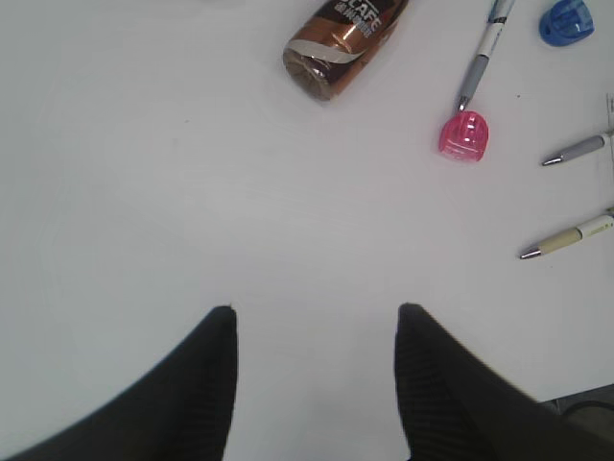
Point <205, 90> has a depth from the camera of 41 centimetres.
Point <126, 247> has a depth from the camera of 40 centimetres.
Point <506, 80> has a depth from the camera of 42 centimetres.
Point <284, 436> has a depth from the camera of 40 centimetres.
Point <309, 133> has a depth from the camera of 41 centimetres.
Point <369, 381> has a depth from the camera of 40 centimetres.
